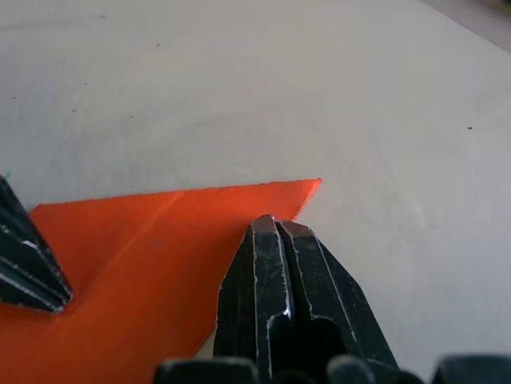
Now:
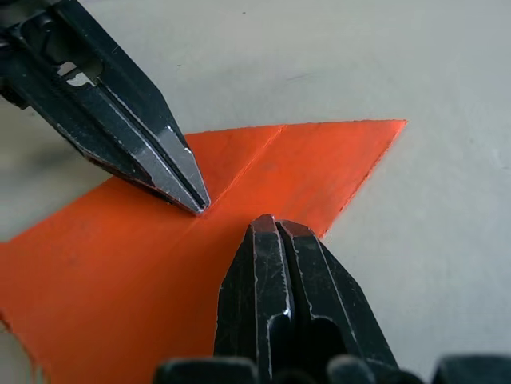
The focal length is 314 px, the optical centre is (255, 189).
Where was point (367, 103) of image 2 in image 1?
[282, 150]
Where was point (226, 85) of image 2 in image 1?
[125, 129]
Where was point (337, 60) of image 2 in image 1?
[255, 96]
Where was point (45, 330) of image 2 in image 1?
out of view
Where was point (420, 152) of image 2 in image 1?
[336, 212]
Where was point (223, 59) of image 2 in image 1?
[126, 96]
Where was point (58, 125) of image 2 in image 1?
out of view
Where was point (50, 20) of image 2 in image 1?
out of view
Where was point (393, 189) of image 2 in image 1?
hidden
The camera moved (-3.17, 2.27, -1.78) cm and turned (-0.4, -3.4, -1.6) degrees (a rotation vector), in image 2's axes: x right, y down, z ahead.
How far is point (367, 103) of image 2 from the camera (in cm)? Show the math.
Same point in image 1: (282, 150)
Lens distortion: small
Corrected for the turn = (282, 150) rotated by (0.4, 3.4, 1.6) degrees = (302, 149)
Parallax in x = 302 - 367 = -65 px
Pixels from centre = 302 - 255 = 47 px
Depth = (focal length · move right - pixels from centre · move ahead) / parallax = (314 · (-3.17) - 47 · (-1.78)) / (-65) = (-995.38 - (-83.66)) / (-65) = -911.72 / (-65) = 14.0 cm
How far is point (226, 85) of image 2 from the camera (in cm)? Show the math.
Same point in image 1: (125, 129)
Lens distortion: small
Corrected for the turn = (125, 129) rotated by (0.4, 3.4, 1.6) degrees = (148, 125)
Parallax in x = 148 - 226 = -78 px
Pixels from centre = 148 - 255 = -107 px
Depth = (focal length · move right - pixels from centre · move ahead) / parallax = (314 · (-3.17) - (-107) · (-1.78)) / (-78) = (-995.38 - 190.46) / (-78) = -1185.84 / (-78) = 15.2 cm
